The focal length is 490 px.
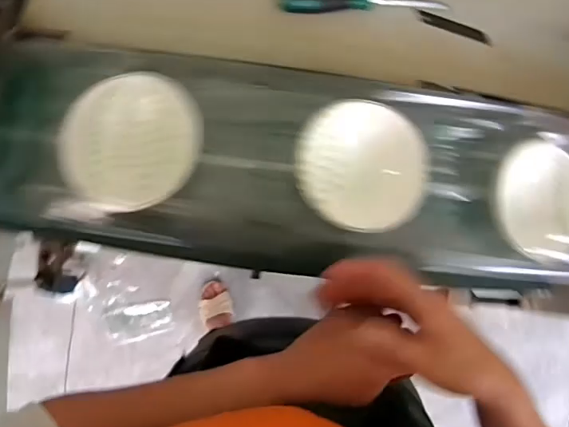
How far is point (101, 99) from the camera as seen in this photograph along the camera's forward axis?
394 mm

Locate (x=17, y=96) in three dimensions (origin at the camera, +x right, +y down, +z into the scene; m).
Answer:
(-0.400, -0.168, 0.644)

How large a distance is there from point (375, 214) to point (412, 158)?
2.34 inches

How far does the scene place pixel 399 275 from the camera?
32.3cm

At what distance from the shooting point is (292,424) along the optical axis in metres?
0.279

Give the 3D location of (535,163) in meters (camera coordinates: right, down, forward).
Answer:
(0.247, -0.043, 0.437)

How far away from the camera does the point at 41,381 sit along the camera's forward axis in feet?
4.058

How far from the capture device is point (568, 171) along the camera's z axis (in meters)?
0.439

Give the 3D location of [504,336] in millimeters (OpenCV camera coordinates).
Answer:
(643, 370, 1307)

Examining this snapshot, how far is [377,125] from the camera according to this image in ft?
1.360

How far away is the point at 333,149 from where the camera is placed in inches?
16.10

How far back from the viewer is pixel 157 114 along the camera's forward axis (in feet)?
1.305

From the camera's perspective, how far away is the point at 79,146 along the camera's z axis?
394 mm
